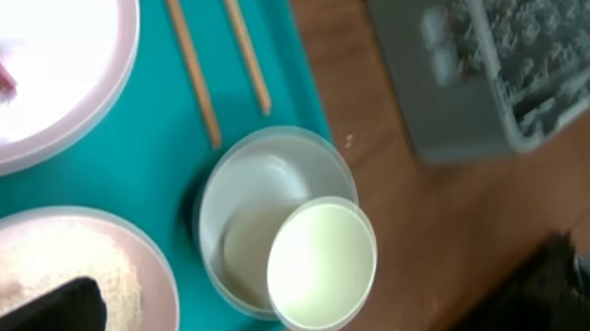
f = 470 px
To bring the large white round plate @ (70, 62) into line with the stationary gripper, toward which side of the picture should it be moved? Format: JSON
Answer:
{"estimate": "right"}
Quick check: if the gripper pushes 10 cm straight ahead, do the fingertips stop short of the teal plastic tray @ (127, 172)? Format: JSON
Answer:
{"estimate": true}
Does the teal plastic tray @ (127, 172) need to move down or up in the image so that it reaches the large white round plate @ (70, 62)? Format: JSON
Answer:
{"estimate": "up"}
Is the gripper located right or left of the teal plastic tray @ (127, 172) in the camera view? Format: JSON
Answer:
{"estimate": "right"}
